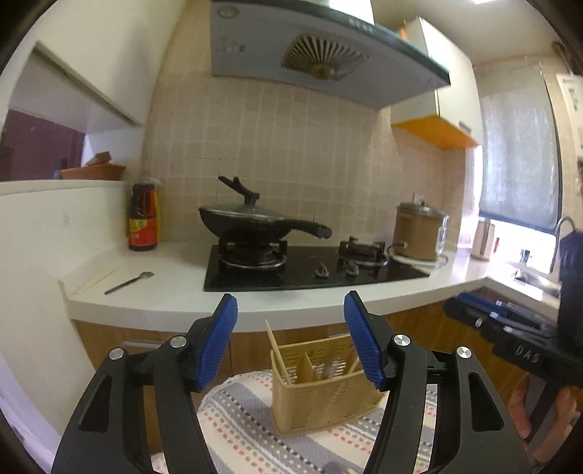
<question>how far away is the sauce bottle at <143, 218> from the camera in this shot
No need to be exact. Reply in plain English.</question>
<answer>The range from the camera to the sauce bottle at <143, 218> is 0.66 meters.</answer>
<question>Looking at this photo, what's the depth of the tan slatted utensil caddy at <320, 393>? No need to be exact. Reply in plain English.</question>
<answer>Along the camera's viewing axis, the tan slatted utensil caddy at <320, 393> is 0.22 meters out.</answer>
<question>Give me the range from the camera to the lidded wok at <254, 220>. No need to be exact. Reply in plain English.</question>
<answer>The camera depth at the lidded wok at <254, 220> is 0.56 meters.</answer>
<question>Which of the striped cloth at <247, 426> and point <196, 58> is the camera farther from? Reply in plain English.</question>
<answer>Of the striped cloth at <247, 426> and point <196, 58>, the one farther from the camera is point <196, 58>.</answer>
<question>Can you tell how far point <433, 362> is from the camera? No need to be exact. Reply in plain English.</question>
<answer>From where the picture was taken, point <433, 362> is about 0.06 meters away.</answer>
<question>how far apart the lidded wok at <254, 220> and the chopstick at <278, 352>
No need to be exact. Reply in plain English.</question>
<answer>The lidded wok at <254, 220> and the chopstick at <278, 352> sit about 0.37 meters from each other.</answer>
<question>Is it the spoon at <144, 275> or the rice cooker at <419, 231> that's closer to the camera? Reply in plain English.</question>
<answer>Depth-wise, of the spoon at <144, 275> and the rice cooker at <419, 231>, the nearer is the spoon.</answer>
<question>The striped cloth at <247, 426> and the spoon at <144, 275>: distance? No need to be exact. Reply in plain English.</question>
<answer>A straight line from the striped cloth at <247, 426> to the spoon at <144, 275> would be 0.44 meters long.</answer>
